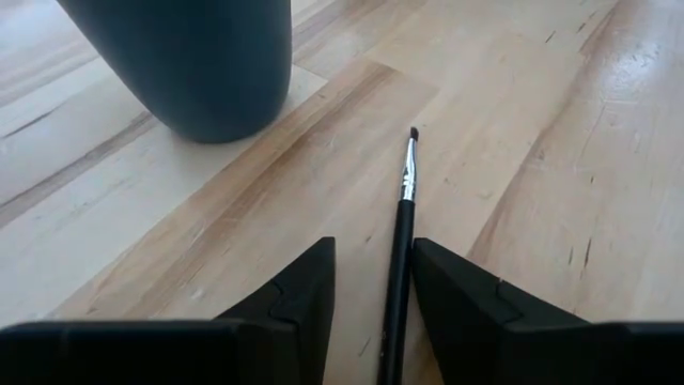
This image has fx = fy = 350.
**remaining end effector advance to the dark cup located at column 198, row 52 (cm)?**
~1.8 centimetres

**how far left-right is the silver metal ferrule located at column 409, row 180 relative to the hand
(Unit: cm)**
right 1.4 centimetres

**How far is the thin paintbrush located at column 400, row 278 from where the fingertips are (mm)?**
~10 millimetres

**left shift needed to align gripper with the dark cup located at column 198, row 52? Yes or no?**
yes

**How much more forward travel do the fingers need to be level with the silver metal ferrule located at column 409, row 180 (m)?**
~0.026 metres

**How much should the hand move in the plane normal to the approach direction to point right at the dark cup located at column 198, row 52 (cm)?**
left 5.5 centimetres / up 6.0 centimetres

